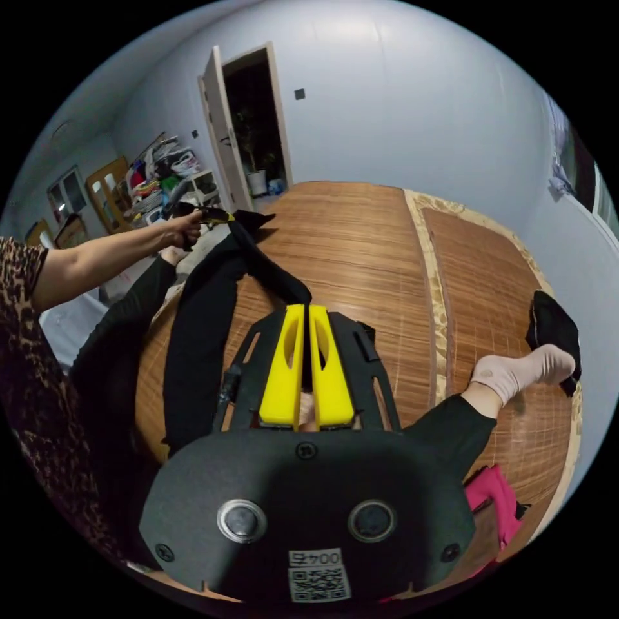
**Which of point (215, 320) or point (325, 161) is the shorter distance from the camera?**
That would be point (215, 320).

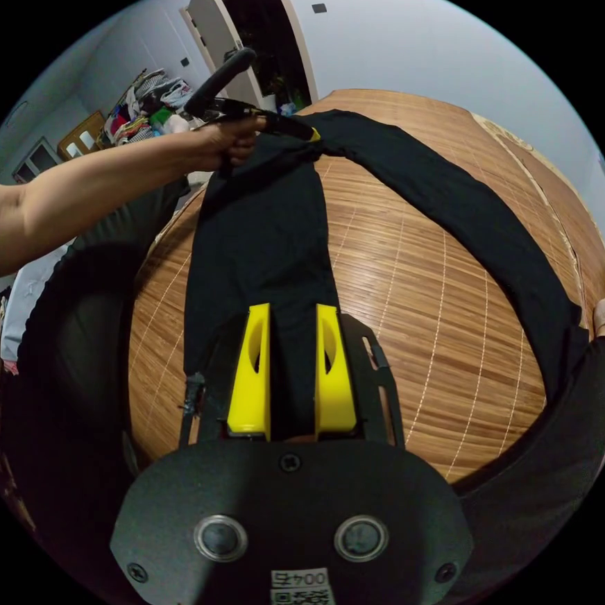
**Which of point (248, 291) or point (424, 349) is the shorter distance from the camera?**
That would be point (424, 349).

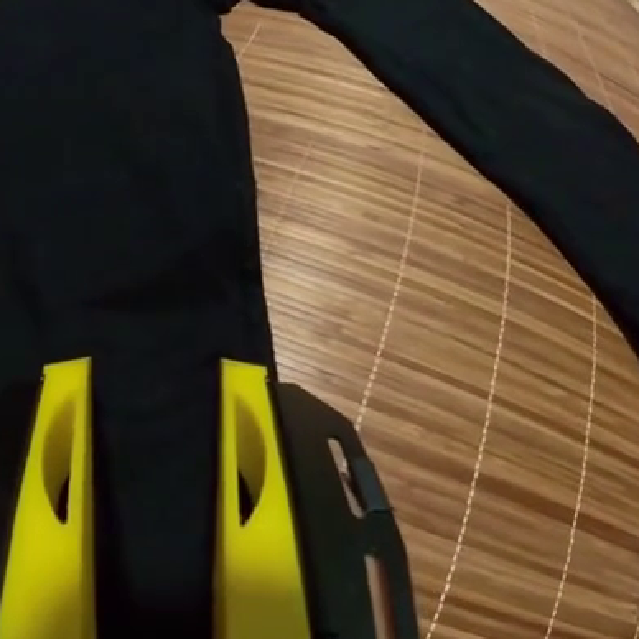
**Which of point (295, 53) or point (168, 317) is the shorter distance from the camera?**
That would be point (168, 317).

